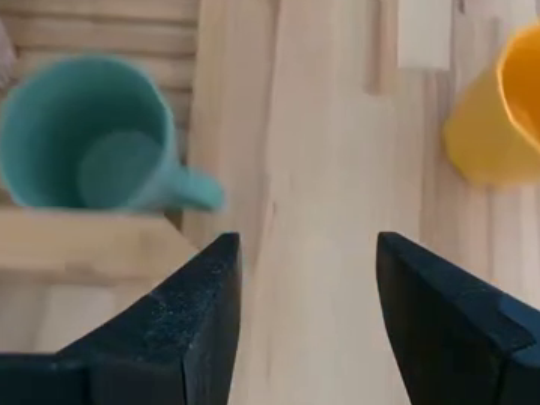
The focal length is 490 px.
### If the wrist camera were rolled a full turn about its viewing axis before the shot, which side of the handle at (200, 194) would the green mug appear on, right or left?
Left

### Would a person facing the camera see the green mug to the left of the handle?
No

